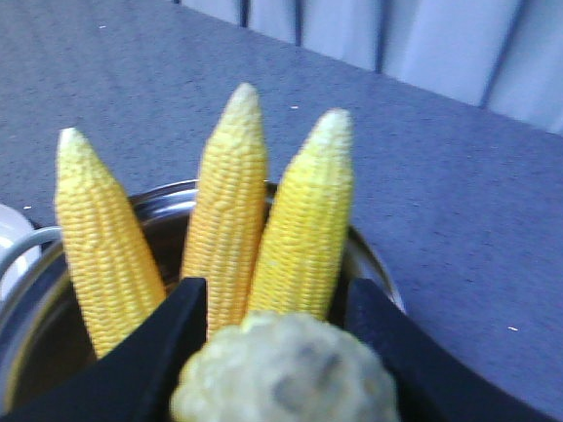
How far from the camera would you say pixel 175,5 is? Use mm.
Looking through the camera, pixel 175,5 is about 742 millimetres away.

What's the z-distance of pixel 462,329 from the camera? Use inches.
Measured from the camera, pixel 462,329 is 15.8 inches away.

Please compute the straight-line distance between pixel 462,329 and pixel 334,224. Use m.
The straight-line distance between pixel 462,329 and pixel 334,224 is 0.209 metres.

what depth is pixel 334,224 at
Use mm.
In this image, the depth of pixel 334,224 is roughly 256 millimetres.

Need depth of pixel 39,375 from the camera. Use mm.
Pixel 39,375 has a depth from the camera of 293 millimetres.

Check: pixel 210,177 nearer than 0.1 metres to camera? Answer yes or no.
no

